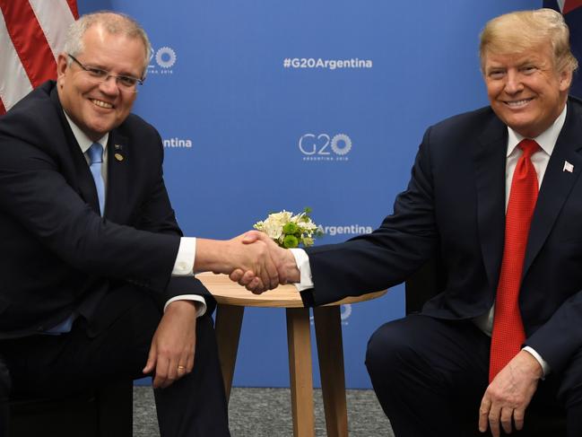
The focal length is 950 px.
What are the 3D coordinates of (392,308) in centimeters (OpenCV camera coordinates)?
(44, 39, 407)

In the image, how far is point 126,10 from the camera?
3975 millimetres

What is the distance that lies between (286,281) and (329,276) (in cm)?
14

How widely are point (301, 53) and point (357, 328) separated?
1.20 m

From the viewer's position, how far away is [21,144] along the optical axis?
93.4 inches

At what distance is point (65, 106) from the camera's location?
2.50 meters

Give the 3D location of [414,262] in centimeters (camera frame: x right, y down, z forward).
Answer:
(34, 12, 260)

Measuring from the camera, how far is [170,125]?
13.2 ft

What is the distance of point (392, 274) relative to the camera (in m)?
2.59

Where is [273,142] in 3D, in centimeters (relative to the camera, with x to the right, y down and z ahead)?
(-7, -32, 402)

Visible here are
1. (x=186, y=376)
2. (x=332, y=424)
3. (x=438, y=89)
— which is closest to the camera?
(x=186, y=376)

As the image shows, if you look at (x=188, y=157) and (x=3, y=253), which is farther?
(x=188, y=157)

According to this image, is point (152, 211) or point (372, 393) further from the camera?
point (372, 393)

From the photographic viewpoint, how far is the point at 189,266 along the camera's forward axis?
2359 mm

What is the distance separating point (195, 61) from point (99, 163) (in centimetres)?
156

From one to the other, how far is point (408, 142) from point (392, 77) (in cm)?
28

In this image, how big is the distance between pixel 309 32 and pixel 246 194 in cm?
73

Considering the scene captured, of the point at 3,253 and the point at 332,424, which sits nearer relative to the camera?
the point at 3,253

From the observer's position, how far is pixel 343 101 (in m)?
4.00

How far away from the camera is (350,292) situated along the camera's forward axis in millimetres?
2594

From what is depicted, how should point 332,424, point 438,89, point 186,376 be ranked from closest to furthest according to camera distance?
point 186,376 < point 332,424 < point 438,89

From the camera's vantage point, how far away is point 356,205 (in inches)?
159

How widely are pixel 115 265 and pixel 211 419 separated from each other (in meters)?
0.44
